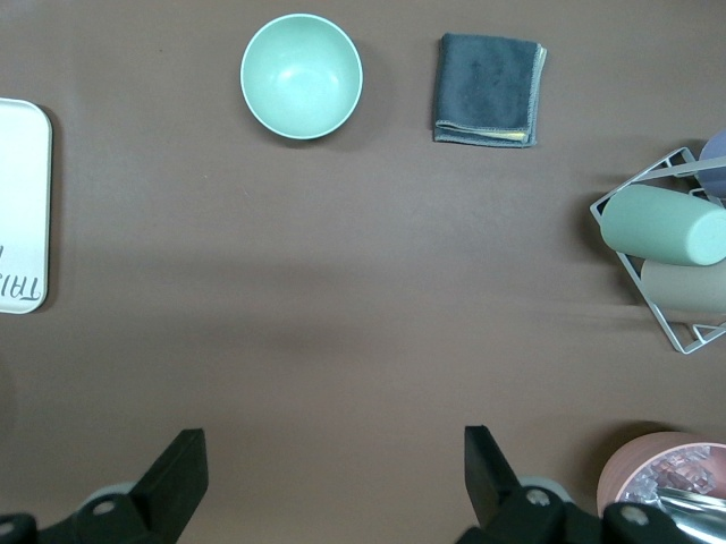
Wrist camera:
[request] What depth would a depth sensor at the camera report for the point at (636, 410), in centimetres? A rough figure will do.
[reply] roughly 57 cm
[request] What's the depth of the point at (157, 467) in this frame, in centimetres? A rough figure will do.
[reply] roughly 12 cm
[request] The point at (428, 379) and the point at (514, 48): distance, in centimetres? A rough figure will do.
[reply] roughly 42 cm
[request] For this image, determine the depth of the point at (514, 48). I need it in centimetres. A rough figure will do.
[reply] roughly 52 cm
